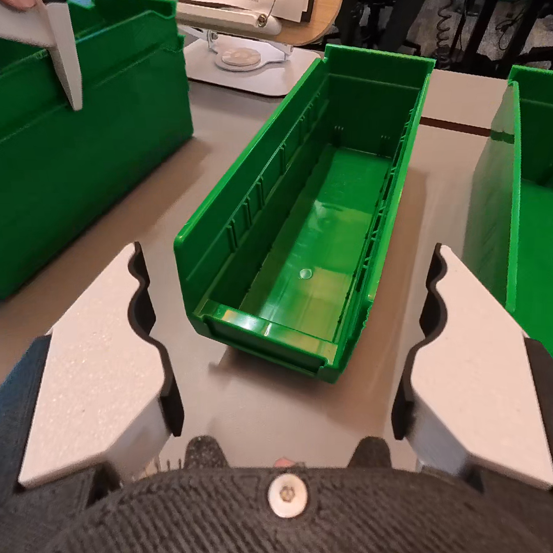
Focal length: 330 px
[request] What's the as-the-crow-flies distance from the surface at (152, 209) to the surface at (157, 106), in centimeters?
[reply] Around 10.3 cm.
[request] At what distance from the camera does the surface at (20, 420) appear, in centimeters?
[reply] 6.6 cm or so.
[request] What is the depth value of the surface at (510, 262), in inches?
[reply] The surface at (510, 262) sits about 6.2 in away.
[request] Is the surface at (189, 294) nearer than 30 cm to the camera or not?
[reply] Yep
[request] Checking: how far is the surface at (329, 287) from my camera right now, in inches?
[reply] 10.8 in.
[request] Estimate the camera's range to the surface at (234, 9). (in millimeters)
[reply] Close to 358 mm.
